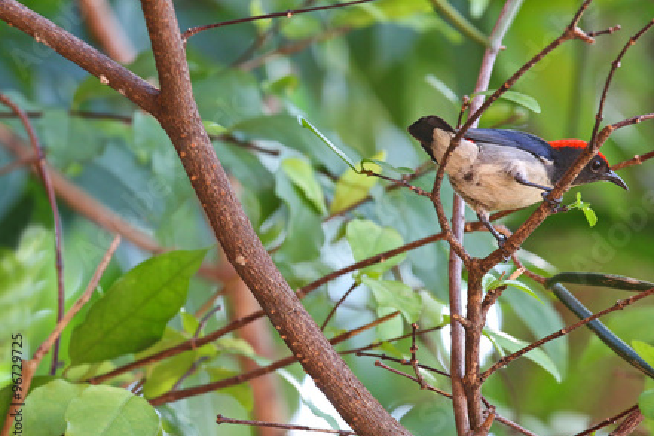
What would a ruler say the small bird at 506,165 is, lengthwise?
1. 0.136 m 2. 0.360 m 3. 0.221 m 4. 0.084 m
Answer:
4. 0.084 m
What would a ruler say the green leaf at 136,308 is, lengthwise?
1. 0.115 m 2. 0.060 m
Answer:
2. 0.060 m
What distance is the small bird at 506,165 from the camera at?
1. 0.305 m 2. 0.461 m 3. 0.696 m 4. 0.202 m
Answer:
2. 0.461 m
